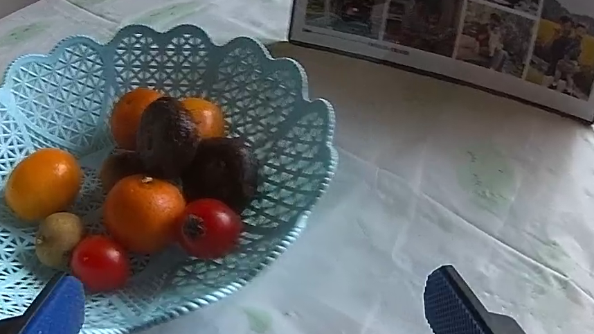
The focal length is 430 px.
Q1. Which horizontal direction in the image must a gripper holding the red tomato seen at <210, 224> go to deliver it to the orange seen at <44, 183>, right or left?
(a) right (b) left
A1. b

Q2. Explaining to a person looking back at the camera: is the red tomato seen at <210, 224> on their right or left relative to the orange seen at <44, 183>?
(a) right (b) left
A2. b

